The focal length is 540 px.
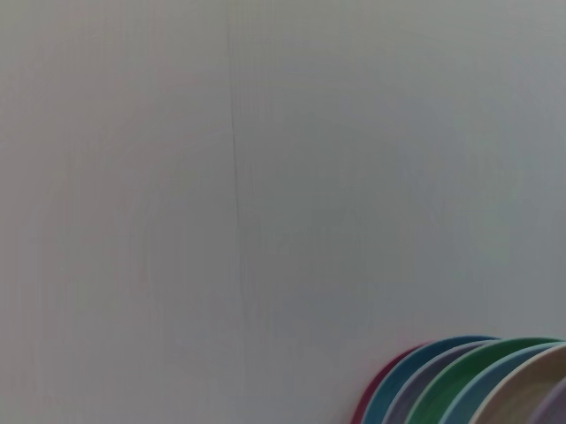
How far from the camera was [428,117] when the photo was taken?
452 mm

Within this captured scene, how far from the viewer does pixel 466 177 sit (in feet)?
1.48

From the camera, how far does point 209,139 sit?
0.44 meters

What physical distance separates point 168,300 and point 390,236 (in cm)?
18.6

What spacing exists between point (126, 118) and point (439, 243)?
10.77 inches

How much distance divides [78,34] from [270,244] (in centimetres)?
22.8

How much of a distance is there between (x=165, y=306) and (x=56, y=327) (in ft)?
0.27

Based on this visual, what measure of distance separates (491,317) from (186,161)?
0.28 meters

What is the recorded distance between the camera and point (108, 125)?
0.43m

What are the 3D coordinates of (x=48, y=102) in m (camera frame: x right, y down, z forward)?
(-0.181, -0.089, 0.430)

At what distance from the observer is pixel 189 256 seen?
0.43 m

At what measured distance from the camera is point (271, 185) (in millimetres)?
437

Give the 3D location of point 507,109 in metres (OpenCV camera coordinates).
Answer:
(0.193, -0.088, 0.457)

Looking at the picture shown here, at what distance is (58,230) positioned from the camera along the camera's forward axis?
1.384 feet

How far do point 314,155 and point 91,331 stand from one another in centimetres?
22.3

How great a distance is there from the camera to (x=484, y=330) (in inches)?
17.36

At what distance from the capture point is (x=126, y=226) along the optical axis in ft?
1.40

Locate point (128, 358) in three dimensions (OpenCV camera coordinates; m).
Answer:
(-0.114, 0.111, 0.417)
